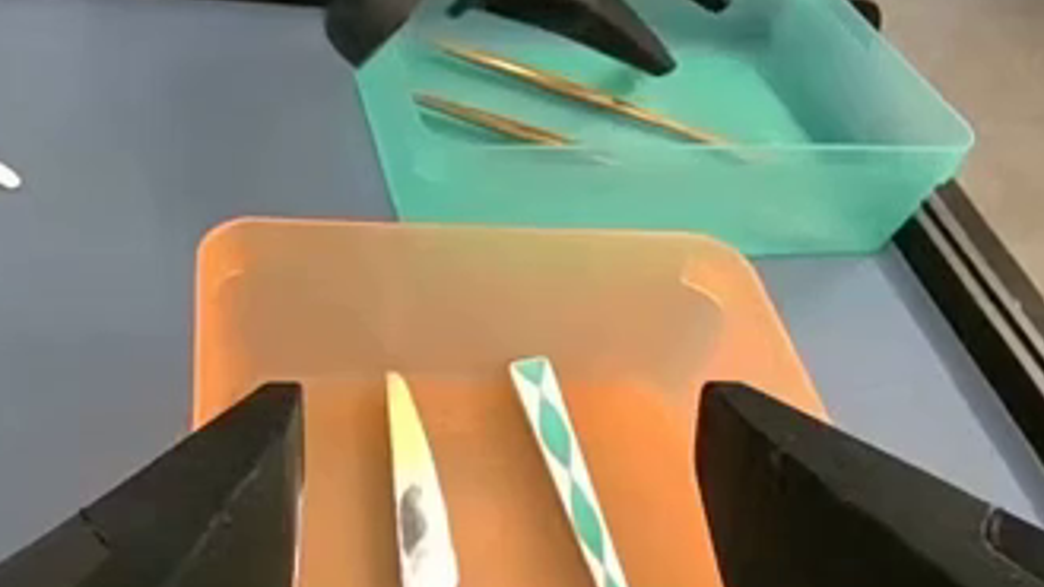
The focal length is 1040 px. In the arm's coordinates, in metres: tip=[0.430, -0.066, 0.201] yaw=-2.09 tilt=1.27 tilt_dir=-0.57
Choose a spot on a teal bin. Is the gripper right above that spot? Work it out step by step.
Teal bin: pixel (864, 172)
Going straight down, the gripper lands: below the picture
Gap right in the picture ≈ 0.197 m
Gap up in the picture ≈ 0.294 m
Picture right, in the arm's axes = (cos(yaw), sin(yaw)) = (cos(-2.09), sin(-2.09)) = (-0.496, -0.868)
Picture up, in the arm's axes = (-sin(yaw), cos(yaw)) = (0.868, -0.496)
Move = gap right × picture right + gap up × picture up = 0.197 × (-0.496, -0.868) + 0.294 × (0.868, -0.496) = (0.157, -0.317) m
Target = tip + move = (0.430, -0.066) + (0.157, -0.317) = (0.587, -0.383) m
Length of the move = √(0.157² + (-0.317)²) = 0.354 m
Lined up (within 0.02 m)? 0.354 ≥ 0.02, so no
